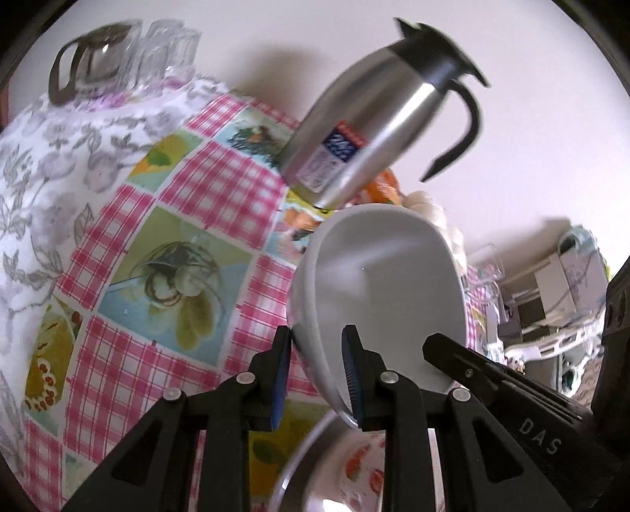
the spot at pixel x=457, y=331 camera depth (cm)	13.2
3D dist the spot at pixel x=269, y=140 to the spot at pixel x=359, y=122 (cm)	16.1
larger camera distance the spot at pixel x=253, y=264 or the spot at pixel x=237, y=327	spot at pixel x=253, y=264
depth at the spot at pixel x=496, y=258 (cm)	41.8
